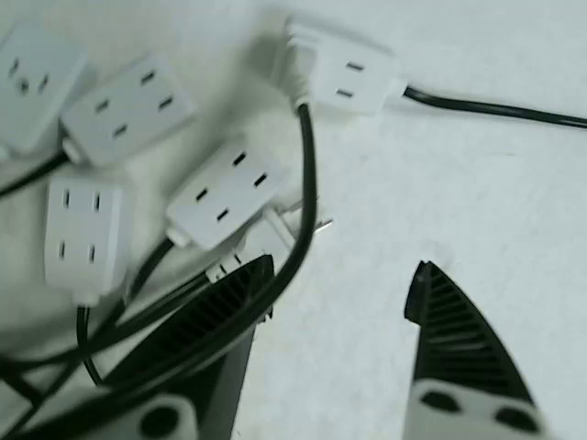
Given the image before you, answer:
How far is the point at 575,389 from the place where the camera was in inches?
8.87

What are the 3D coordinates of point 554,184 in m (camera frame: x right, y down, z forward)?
(0.135, -0.015, 0.212)

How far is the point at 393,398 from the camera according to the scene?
213 mm

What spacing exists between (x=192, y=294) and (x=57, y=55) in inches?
4.61

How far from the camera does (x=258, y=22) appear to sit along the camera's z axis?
0.190 metres

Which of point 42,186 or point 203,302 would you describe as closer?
point 203,302

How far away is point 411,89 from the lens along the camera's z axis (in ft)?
0.648

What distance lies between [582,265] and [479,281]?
5.8 centimetres

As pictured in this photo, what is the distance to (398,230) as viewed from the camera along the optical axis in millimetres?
205

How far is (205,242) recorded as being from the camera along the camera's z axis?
0.183m

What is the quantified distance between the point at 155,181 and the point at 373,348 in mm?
134

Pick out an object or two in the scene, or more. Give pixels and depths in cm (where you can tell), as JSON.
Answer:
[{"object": "black cord", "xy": [306, 166]}, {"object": "two-prong plug", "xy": [276, 234], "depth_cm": 19.8}]

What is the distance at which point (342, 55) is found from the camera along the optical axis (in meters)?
0.175

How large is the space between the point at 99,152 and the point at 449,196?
16.3 centimetres

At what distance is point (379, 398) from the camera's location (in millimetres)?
212

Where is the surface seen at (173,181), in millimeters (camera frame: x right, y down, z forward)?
(-52, -15, 190)

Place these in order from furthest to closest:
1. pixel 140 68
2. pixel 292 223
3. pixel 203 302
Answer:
pixel 292 223, pixel 140 68, pixel 203 302
